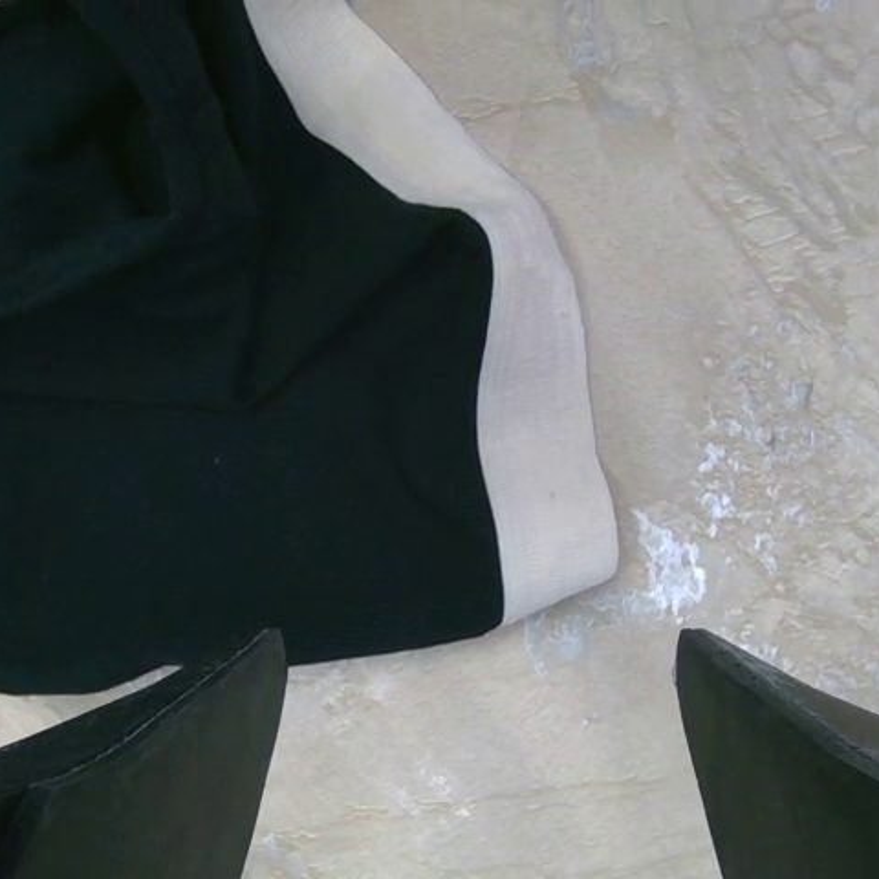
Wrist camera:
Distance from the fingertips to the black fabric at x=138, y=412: fourteen centimetres.
